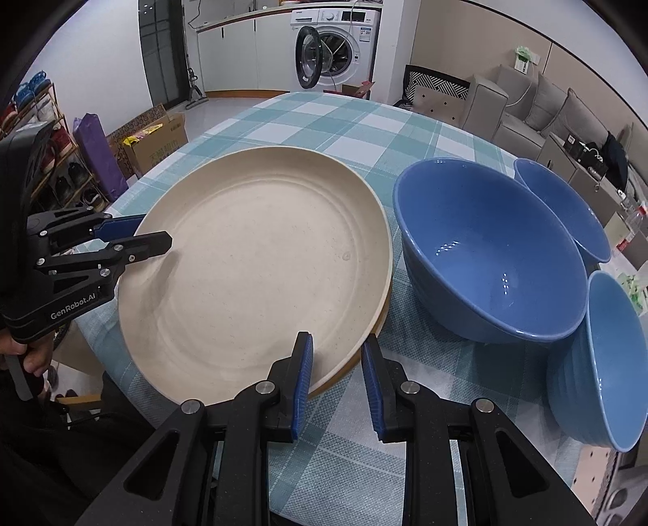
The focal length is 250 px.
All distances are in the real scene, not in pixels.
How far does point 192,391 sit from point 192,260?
0.326 ft

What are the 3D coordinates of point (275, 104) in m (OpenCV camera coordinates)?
(-0.140, -0.407, 0.457)

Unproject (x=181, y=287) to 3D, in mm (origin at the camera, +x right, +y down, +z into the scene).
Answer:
(-115, 6, 160)

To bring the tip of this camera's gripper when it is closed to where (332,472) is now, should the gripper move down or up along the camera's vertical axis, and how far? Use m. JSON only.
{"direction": "down", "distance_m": 0.090}

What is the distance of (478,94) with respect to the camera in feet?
2.804

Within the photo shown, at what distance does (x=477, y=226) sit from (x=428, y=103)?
2.102 m

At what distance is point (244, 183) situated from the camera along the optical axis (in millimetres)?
194

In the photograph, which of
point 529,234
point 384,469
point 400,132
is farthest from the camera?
point 400,132

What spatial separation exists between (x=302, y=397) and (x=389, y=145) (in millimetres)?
388

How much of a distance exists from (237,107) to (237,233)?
216.6 centimetres

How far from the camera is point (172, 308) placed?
152mm

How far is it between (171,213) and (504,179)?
301mm

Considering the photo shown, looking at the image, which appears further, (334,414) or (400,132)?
(400,132)

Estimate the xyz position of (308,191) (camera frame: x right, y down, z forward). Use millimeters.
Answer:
(-21, -69, 186)

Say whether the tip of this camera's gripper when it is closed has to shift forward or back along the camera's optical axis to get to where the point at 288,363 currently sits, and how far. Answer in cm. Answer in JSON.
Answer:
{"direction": "back", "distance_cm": 3.4}

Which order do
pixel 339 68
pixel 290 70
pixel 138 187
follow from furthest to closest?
pixel 290 70 > pixel 339 68 > pixel 138 187

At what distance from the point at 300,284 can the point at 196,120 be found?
87.31 inches

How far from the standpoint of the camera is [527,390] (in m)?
0.157

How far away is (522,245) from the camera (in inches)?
7.18

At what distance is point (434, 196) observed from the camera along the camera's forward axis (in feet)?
0.618

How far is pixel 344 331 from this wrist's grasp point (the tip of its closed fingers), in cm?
1.1

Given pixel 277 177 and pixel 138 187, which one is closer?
pixel 277 177

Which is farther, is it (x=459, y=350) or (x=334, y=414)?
(x=459, y=350)

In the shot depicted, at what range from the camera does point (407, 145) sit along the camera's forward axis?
36.0 cm

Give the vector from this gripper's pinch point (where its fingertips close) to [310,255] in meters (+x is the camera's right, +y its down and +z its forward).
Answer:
(-0.018, -0.053, 0.036)

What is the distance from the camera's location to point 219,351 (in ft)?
0.464

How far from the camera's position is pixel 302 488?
0.388 feet
